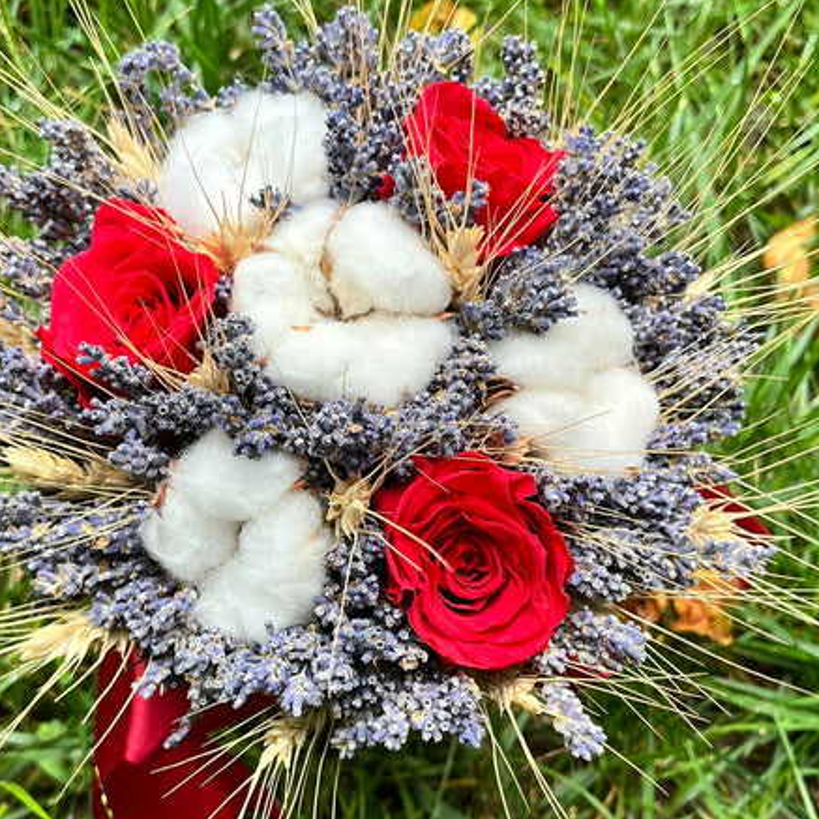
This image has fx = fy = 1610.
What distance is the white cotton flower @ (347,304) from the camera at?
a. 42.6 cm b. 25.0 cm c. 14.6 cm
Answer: a
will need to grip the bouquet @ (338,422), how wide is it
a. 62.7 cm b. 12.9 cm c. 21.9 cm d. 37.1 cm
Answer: c
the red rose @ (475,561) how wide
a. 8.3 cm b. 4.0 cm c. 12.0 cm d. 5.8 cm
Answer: d
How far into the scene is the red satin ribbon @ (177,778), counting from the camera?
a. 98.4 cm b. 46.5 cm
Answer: b
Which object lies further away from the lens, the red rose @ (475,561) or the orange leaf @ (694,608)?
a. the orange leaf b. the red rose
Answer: a
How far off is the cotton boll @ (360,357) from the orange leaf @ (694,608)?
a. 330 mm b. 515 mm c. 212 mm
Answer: c
